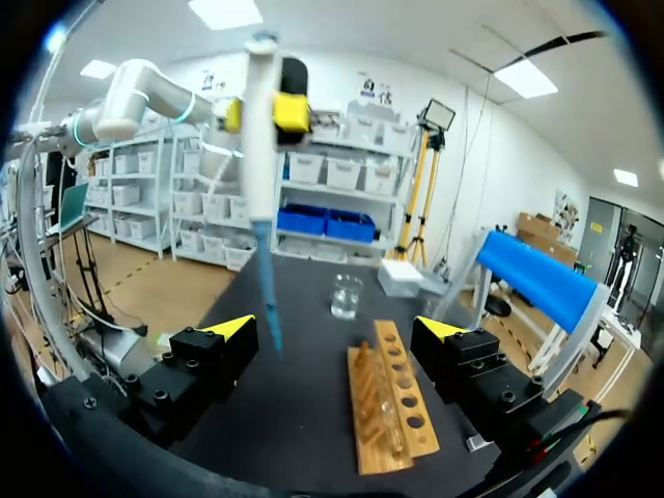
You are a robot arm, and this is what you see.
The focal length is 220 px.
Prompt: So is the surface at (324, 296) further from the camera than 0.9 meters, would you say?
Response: Nope

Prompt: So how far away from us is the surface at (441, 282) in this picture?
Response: 0.65 meters

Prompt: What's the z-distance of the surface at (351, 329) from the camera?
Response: 0.45 meters

